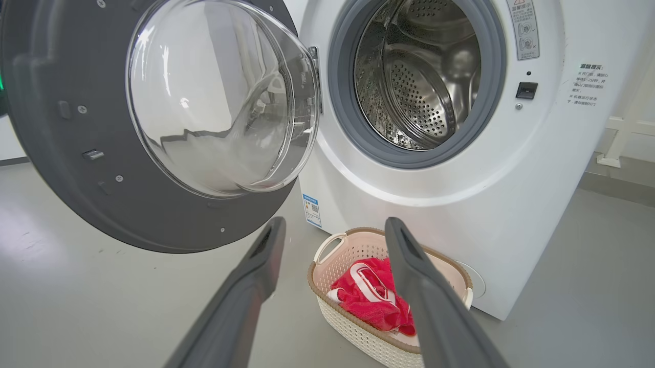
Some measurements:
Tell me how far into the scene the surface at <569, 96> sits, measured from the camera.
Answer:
30.2 centimeters
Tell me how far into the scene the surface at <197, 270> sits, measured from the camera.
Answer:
77.4 centimeters
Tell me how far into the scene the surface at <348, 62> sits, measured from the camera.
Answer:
55.3 centimeters
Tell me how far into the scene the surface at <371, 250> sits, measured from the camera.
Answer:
64.9 centimeters
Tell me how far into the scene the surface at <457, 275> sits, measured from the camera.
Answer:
51.1 centimeters
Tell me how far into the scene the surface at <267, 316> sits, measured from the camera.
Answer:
61.9 centimeters
